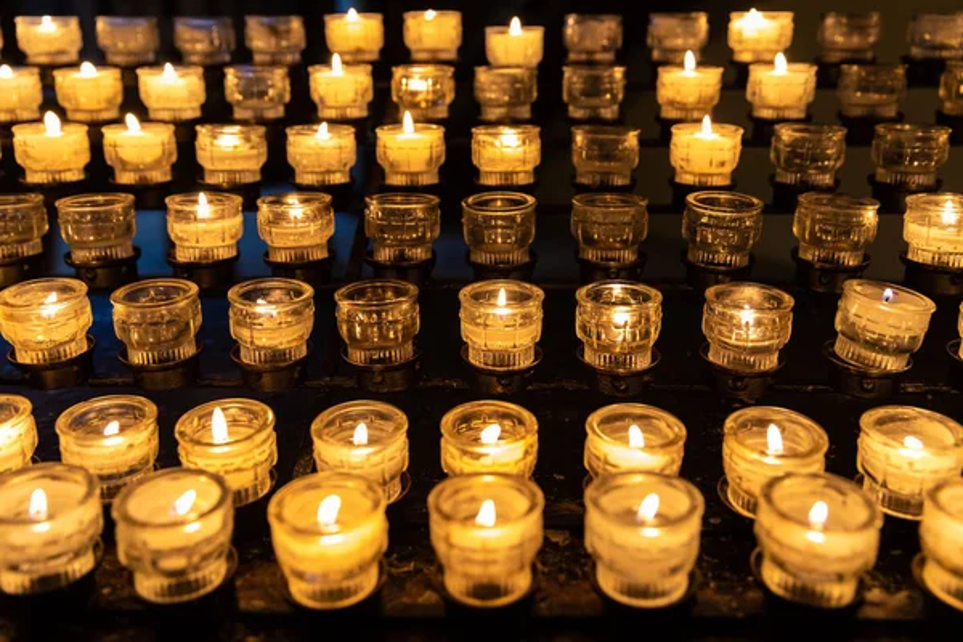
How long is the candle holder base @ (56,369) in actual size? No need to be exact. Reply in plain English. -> The length of the candle holder base @ (56,369) is about 5 centimeters.
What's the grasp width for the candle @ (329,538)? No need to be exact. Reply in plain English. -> The real-world width of the candle @ (329,538) is close to 6 centimeters.
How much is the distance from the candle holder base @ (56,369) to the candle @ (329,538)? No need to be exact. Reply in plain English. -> The candle holder base @ (56,369) and the candle @ (329,538) sit about 28 centimeters from each other.
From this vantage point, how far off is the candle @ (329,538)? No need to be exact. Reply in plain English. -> The z-distance from the camera to the candle @ (329,538) is 78 centimeters.
